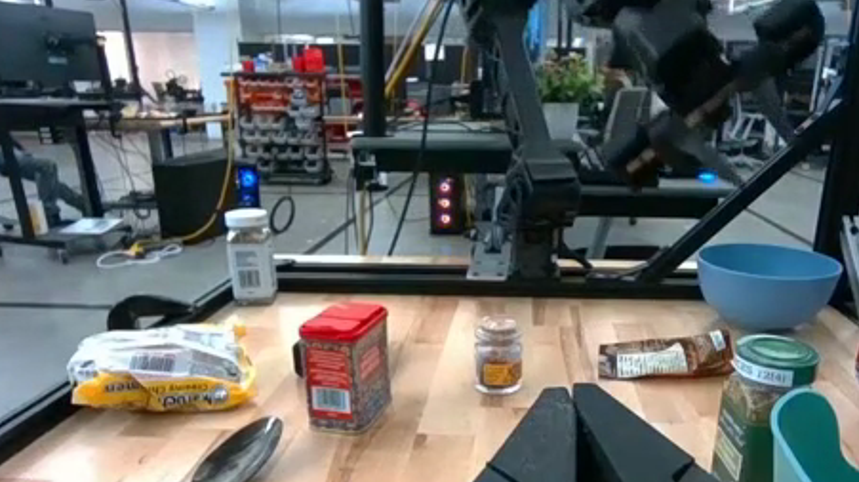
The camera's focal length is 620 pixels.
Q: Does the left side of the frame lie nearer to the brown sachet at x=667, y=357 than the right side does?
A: no
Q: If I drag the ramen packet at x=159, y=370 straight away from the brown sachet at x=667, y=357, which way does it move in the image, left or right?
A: left
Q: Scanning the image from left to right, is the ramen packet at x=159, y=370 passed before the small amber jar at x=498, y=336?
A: yes
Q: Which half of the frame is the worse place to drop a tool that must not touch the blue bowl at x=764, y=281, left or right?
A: right
